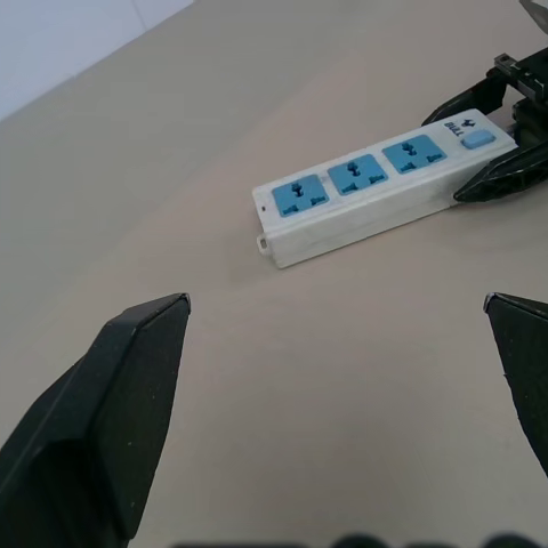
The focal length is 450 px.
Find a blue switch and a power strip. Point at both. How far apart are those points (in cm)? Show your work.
Blue switch: pixel (482, 137), depth ≈ 28.5 cm
Power strip: pixel (401, 179), depth ≈ 28.1 cm
Offset in the image plane ≈ 6.0 cm
Depth offset = 28.5 - 28.1 = 0.4 cm
Distance = sqrt(offset in the image plane^2 + depth offset^2) = sqrt(6.0^2 + 0.4^2) = 6.0 cm
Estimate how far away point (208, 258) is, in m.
0.33
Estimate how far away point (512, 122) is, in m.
0.34
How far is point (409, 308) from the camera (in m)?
0.27
